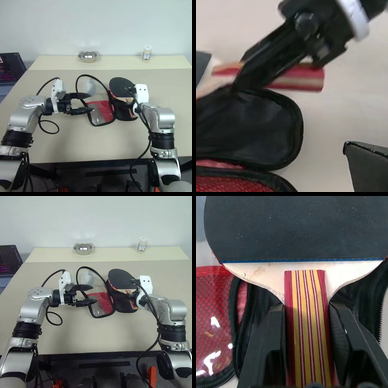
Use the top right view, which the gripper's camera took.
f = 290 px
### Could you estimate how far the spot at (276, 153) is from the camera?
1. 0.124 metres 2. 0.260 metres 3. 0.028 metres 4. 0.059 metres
2.

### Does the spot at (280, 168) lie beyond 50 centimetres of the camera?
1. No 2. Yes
1.

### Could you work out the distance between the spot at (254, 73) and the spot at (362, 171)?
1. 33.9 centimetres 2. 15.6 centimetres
2.

